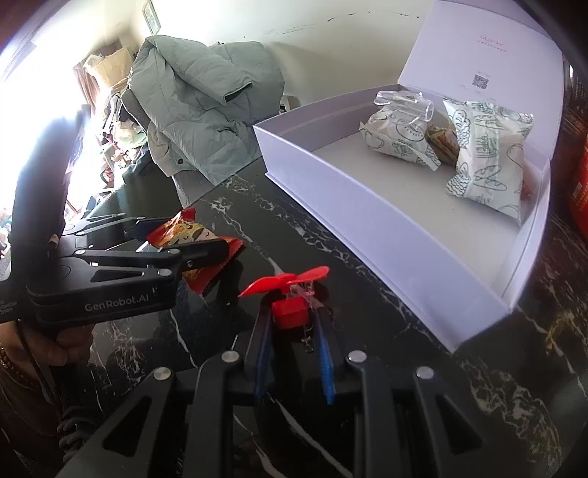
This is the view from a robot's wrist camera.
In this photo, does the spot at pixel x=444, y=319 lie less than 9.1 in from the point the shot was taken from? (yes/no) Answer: yes
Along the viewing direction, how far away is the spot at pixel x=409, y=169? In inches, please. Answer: 7.3 in
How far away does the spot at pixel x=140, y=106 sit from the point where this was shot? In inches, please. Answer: 17.5 in
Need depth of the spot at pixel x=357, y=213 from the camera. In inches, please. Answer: 4.8 in
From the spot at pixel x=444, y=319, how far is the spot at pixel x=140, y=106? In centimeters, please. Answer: 79.1 cm
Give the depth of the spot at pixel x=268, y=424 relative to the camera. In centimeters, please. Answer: 9.9 cm
